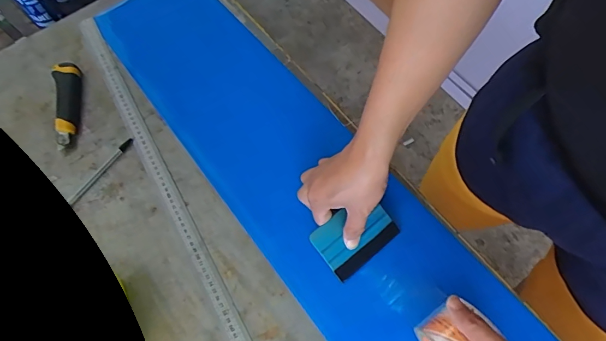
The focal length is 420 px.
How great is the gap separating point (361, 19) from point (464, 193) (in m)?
1.115

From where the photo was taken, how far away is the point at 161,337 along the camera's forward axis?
1.630 feet

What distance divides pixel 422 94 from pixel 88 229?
45.8cm

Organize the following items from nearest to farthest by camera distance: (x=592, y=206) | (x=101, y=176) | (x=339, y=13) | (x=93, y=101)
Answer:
(x=592, y=206), (x=101, y=176), (x=93, y=101), (x=339, y=13)

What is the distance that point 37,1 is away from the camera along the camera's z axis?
2.824ft

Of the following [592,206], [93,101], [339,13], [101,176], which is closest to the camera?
[592,206]

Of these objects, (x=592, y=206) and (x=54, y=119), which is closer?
(x=592, y=206)

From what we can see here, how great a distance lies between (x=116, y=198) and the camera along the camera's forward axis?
0.578 metres

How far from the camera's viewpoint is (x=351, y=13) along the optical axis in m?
1.606

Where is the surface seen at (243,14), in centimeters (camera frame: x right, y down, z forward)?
(-10.2, -26.8, 71.9)

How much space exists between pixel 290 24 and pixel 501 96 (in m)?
1.370

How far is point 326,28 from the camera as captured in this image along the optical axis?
5.340 feet

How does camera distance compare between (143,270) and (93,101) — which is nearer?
(143,270)

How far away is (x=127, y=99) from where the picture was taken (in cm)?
65.3

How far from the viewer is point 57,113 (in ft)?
2.105

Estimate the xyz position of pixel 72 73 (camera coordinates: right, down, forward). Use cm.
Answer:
(-36.7, -15.4, 66.6)

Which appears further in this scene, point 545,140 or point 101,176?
point 101,176

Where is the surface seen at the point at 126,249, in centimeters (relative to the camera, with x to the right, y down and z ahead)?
(-22.9, 10.3, 54.4)

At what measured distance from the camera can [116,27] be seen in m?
0.737

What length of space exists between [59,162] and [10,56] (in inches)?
9.90

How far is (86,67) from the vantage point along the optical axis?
2.248 feet

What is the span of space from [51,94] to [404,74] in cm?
57.1

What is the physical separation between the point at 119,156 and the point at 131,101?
0.321 feet
